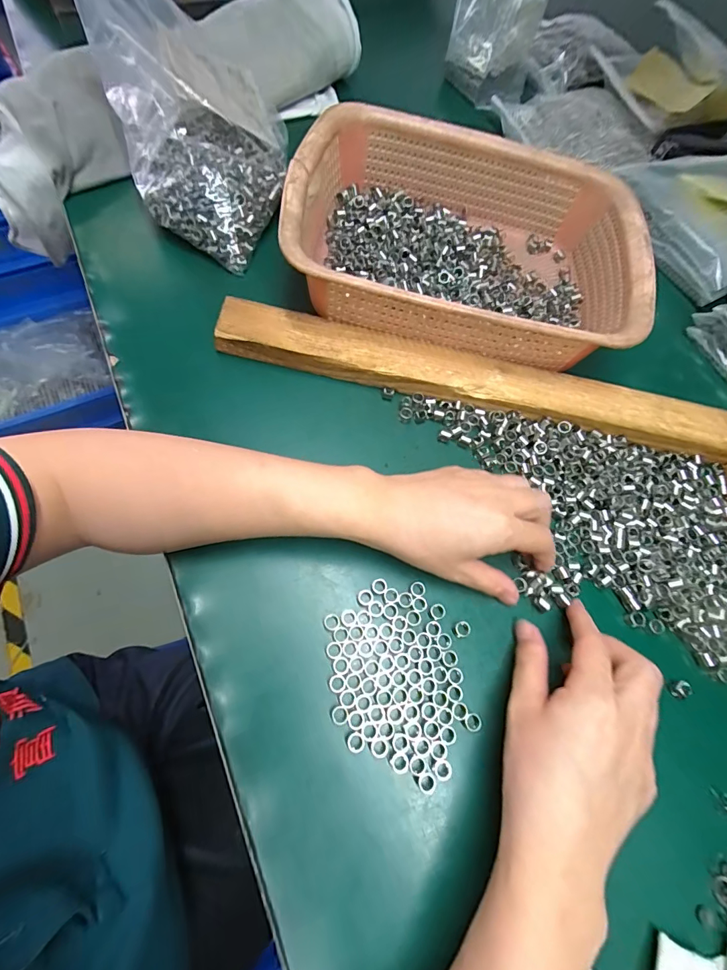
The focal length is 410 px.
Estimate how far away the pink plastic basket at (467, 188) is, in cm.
35.8
